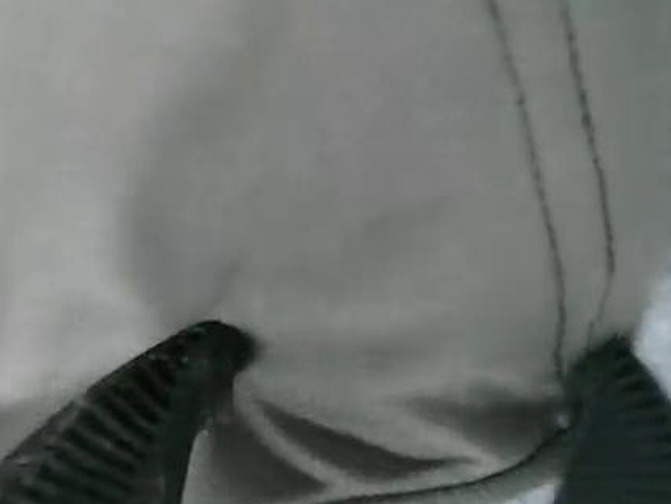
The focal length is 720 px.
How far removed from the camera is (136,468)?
0.092 metres

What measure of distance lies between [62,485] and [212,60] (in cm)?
6.2

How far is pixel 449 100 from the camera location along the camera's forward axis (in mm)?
103

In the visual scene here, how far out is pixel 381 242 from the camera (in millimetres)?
112

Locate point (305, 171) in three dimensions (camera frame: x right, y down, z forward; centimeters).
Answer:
(-0.5, -1.2, 11.0)

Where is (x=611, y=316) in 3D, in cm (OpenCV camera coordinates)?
(4.2, 1.0, 11.4)

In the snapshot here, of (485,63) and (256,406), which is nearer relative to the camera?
(485,63)

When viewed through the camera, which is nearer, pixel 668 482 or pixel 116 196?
pixel 668 482

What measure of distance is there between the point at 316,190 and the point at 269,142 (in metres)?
0.010

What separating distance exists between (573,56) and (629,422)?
1.93 inches

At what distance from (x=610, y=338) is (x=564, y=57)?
1.77 inches

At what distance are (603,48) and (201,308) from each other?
73 mm

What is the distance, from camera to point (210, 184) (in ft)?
0.369

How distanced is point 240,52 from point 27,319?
6.2 cm

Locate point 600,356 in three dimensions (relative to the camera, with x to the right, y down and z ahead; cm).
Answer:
(4.0, 1.6, 11.3)

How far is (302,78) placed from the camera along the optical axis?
0.105 metres

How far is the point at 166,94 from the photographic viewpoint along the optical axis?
0.349 feet

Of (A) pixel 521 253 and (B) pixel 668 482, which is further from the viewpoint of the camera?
(A) pixel 521 253

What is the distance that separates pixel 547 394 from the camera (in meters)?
0.120

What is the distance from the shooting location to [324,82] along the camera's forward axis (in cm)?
10.5

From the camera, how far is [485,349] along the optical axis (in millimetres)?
116
